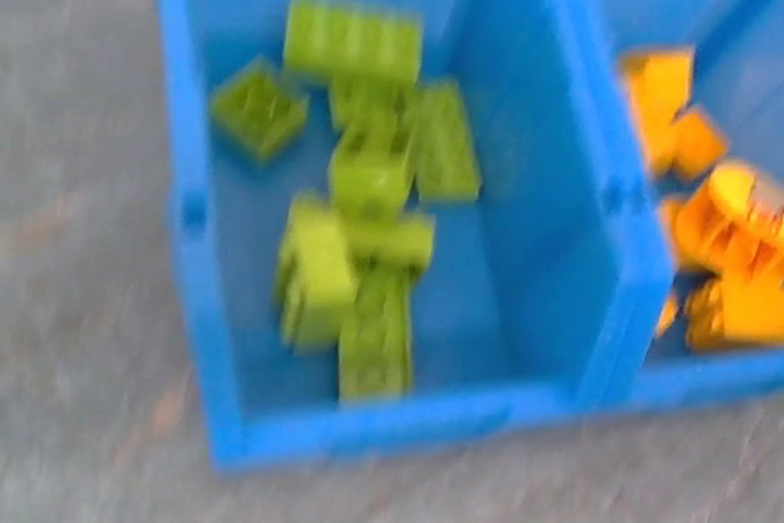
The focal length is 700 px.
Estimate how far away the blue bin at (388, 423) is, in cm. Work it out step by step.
Physical size ≈ 15.1 cm
Opposite edges: (171, 201), (607, 151)
Apparent size = √((607 − 171)² + (201 − 151)²) = 439 px
Distance from the camera = focal length × physical size ÷ apparent size = 700 × 15.1 ÷ 439 = 24.1 cm
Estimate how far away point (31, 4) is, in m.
0.34
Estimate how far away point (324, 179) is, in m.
0.34
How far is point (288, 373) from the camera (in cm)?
31.2
